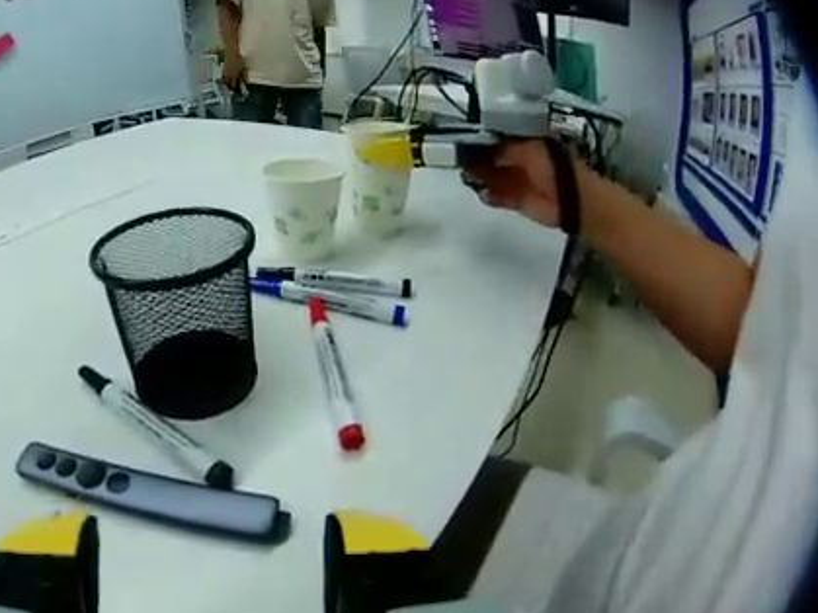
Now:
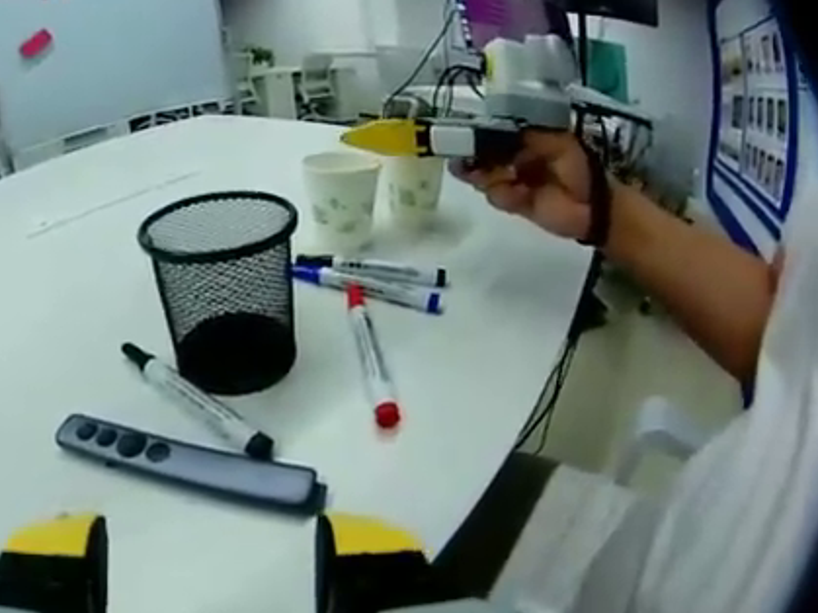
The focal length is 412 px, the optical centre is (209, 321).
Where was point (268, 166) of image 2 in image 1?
[229, 171]
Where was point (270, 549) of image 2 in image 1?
[236, 576]
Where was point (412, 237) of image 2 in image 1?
[377, 245]
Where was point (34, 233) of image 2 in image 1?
out of view
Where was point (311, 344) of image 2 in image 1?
[272, 362]
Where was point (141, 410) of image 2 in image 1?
[100, 438]
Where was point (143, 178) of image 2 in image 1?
[103, 186]
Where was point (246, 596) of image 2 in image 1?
out of view
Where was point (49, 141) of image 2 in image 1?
[12, 147]
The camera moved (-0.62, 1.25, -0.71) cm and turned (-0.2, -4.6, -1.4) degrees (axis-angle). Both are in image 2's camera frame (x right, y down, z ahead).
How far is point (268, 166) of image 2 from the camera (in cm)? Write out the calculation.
Same point in image 1: (229, 171)
Lens distortion: too large to triangulate
Depth by eye ≈ 63.4 cm
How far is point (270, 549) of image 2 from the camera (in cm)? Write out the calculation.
Same point in image 1: (236, 576)
Lens distortion: too large to triangulate
Depth by eye ≈ 16.5 cm
